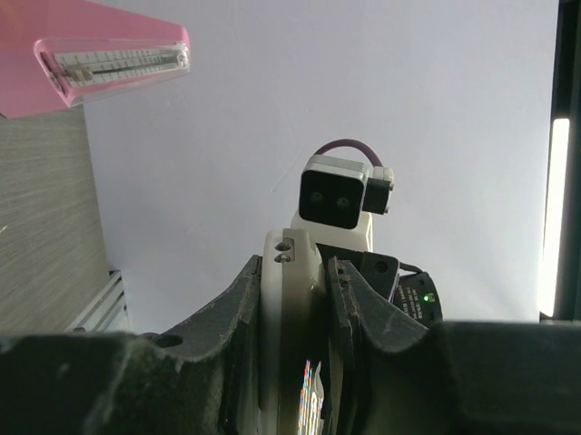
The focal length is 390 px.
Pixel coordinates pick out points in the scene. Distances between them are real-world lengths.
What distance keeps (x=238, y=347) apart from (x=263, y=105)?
703mm

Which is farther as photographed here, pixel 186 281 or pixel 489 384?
pixel 186 281

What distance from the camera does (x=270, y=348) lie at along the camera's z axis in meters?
0.11

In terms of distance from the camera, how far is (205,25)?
698 millimetres

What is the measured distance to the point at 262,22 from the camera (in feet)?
2.33

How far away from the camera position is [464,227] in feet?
2.75

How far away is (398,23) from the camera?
74.0 cm

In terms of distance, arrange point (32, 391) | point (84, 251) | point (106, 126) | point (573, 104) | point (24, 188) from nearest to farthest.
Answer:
point (32, 391), point (24, 188), point (84, 251), point (106, 126), point (573, 104)

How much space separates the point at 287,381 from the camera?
11.1 centimetres

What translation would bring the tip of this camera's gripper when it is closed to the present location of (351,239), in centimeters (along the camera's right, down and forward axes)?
(3.8, -0.4, 11.7)

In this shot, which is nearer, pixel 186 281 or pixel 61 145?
pixel 61 145

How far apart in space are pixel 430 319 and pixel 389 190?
0.13 m

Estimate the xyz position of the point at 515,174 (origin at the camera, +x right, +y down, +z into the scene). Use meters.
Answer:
(0.492, -0.094, 0.830)

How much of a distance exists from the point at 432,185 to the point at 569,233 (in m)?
1.92

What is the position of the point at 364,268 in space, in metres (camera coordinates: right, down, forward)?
(0.044, 0.031, 0.232)

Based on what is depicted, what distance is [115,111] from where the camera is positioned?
0.70 meters

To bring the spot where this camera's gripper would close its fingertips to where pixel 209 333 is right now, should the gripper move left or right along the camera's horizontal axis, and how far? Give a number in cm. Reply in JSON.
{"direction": "left", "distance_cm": 2.1}

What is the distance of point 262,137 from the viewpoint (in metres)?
0.75

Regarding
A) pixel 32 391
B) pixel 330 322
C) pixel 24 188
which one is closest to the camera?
pixel 32 391

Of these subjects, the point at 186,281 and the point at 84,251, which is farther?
the point at 186,281

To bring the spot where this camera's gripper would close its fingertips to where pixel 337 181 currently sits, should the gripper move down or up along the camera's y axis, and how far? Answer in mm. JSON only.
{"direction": "up", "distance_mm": 42}

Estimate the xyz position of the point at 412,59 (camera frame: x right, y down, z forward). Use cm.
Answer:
(24.0, -31.1, 75.6)

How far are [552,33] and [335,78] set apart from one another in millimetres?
474

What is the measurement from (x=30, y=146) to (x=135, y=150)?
0.800 ft

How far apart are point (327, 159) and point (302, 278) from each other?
159 mm

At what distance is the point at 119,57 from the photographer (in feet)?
1.35

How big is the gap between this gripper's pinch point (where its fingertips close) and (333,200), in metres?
0.12
